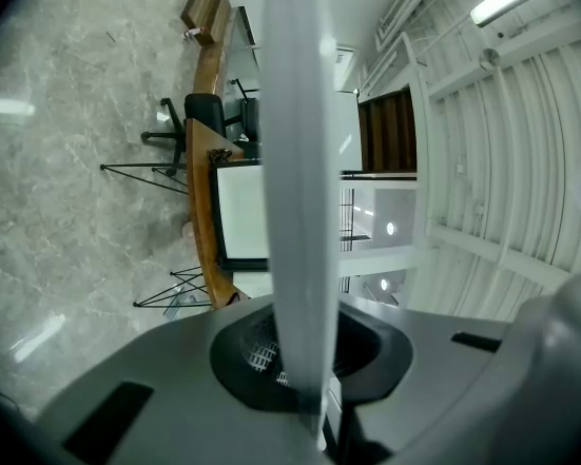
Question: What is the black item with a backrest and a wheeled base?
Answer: An office chair

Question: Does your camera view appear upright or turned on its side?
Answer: Turned on its side

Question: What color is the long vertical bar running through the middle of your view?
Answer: Light grey

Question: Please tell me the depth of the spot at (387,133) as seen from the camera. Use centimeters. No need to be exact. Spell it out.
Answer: One hundred eighty-five centimetres.

